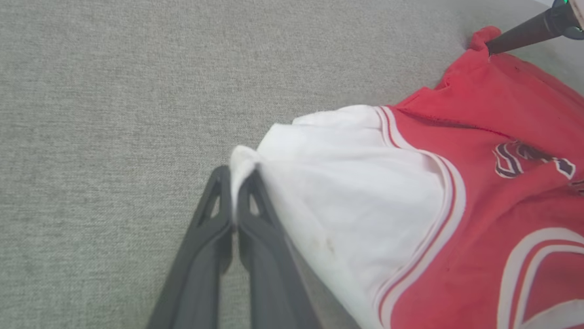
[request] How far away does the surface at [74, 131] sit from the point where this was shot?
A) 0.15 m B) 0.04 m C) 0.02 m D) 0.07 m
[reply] A
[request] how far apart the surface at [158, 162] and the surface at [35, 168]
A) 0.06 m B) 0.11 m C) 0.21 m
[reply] A
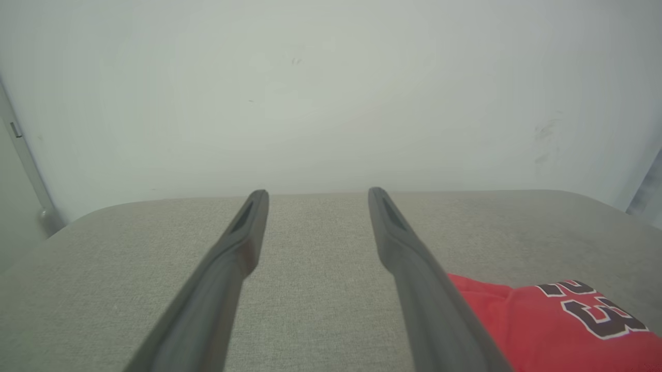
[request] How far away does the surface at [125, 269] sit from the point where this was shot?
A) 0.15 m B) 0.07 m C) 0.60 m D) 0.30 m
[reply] D
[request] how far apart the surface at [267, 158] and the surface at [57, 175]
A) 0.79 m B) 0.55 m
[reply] B
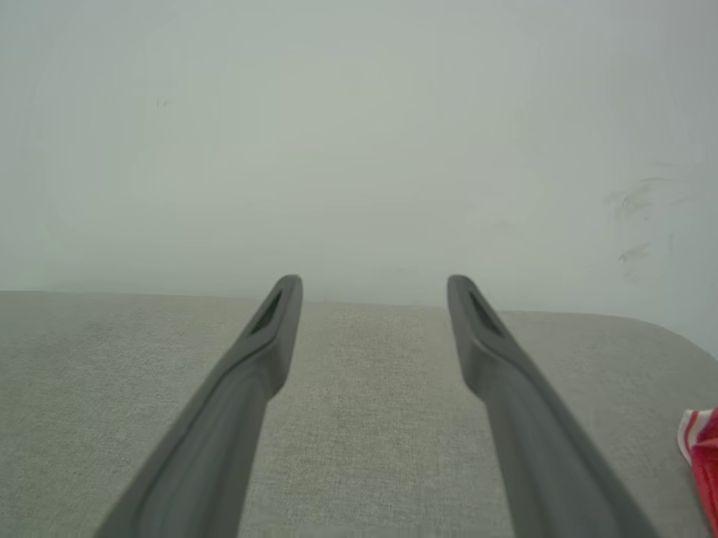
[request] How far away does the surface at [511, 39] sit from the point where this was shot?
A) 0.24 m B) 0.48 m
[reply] B
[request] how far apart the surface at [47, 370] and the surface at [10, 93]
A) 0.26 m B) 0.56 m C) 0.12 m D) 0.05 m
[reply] B
